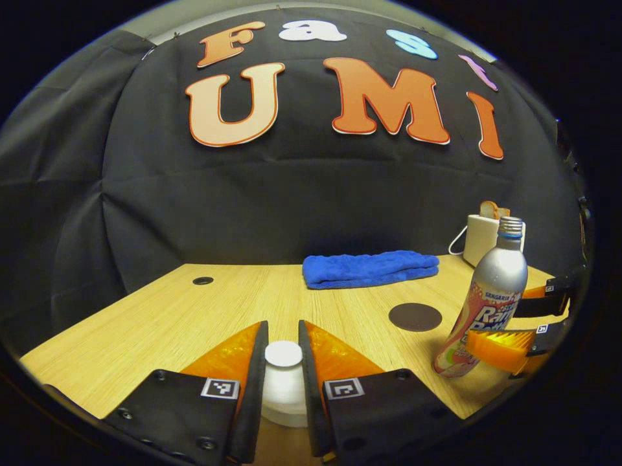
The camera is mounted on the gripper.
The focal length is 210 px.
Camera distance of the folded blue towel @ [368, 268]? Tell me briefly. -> Around 524 millimetres.
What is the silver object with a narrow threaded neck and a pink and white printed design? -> It is a metal drink bottle.
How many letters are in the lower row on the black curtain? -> Three letters
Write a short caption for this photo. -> A wrist camera's fisheye view of robot grippers at a wooden table, with colorful letters on a black curtain behind it.
